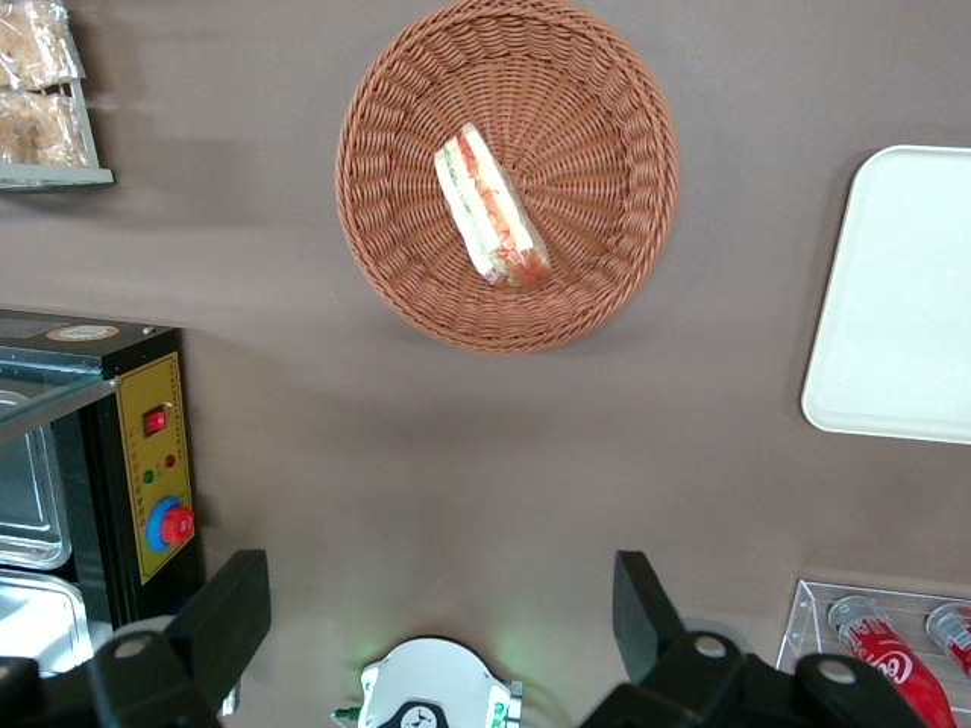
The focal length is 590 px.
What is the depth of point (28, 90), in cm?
54.0
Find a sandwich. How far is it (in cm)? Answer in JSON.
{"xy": [490, 208], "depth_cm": 46.8}
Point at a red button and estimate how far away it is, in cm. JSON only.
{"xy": [155, 420], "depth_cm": 59.9}
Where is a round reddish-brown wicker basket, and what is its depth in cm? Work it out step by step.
Pixel: (607, 257)
Endpoints: (336, 176), (677, 176)
Apparent size = 677 - 336 = 341 px
Real size ~ 29.3 cm
Depth = focal length * real size / apparent size = 590 * 29.3 / 341 = 50.7 cm
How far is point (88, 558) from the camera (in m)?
0.58
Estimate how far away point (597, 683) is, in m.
0.72
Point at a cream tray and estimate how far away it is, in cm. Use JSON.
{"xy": [905, 302], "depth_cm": 54.0}
